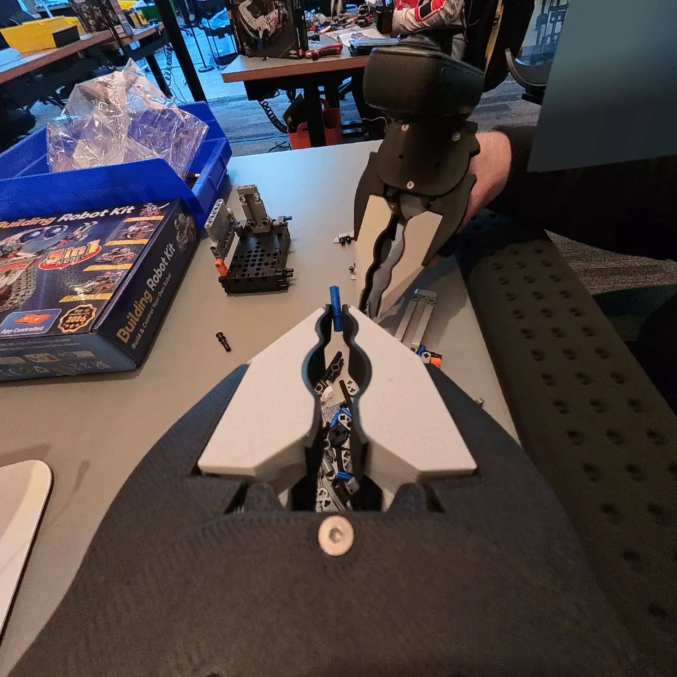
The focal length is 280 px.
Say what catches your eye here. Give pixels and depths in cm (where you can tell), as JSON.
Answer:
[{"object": "clear bag", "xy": [124, 121]}, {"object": "blue bin", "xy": [110, 187], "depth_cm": 36.1}, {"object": "grey table", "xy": [146, 421], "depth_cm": 25.0}, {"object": "small blue pin", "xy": [335, 306]}, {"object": "dark blue kit box", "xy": [91, 285], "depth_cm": 27.3}, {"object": "black perforated assembly", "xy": [256, 256], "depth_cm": 33.3}]

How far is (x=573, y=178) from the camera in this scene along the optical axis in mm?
267

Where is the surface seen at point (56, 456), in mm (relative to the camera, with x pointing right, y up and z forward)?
(-238, -99, 239)

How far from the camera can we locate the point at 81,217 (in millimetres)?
364

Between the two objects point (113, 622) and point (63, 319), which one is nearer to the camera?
point (113, 622)

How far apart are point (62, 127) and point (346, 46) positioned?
1.431m

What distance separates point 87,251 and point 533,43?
14.382 feet

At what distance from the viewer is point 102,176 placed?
1.145 feet

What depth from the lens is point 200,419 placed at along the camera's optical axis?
0.247ft

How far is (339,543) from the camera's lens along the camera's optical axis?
5.2 centimetres

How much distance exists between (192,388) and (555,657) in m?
0.281

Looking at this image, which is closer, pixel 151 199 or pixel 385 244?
pixel 385 244

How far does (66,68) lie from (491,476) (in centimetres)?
297.4

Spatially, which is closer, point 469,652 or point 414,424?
point 469,652

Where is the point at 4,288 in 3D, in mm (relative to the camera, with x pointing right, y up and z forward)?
(-334, 49, 284)

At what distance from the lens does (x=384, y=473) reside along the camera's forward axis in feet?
0.223

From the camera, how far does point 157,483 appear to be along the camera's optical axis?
0.199 ft

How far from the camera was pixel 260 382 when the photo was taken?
3.43 inches
